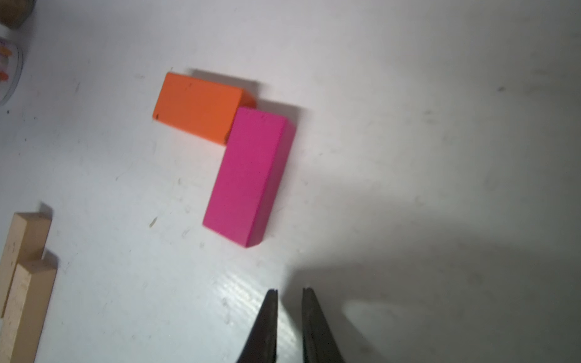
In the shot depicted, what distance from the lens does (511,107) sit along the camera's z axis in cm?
8.1

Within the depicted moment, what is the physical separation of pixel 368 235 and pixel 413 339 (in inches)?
1.58

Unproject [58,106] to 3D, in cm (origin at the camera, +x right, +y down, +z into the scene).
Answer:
(-21.8, -6.6, 19.6)

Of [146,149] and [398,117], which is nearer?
[398,117]

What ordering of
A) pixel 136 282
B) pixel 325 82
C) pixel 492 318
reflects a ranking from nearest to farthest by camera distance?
pixel 492 318 → pixel 325 82 → pixel 136 282

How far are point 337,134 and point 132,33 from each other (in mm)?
186

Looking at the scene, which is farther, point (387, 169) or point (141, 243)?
point (141, 243)

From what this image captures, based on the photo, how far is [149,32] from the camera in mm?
159

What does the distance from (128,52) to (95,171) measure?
0.09m

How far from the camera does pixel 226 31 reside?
0.13m

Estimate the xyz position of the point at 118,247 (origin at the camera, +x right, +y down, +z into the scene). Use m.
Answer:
(-0.119, 0.042, 0.145)

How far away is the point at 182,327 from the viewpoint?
0.12 m

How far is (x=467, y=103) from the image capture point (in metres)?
0.09

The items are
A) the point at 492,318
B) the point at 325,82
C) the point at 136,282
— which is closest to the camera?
the point at 492,318

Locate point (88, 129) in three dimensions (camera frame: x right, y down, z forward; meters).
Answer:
(-0.168, -0.041, 0.173)

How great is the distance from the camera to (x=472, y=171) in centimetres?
8.3

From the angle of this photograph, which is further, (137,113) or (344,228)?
(137,113)

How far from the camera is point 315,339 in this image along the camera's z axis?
0.07 meters

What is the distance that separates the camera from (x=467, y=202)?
0.08 meters

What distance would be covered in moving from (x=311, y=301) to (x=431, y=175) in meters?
0.07

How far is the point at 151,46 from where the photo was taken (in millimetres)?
156

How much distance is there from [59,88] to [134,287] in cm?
20.0

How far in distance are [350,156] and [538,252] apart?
0.07m
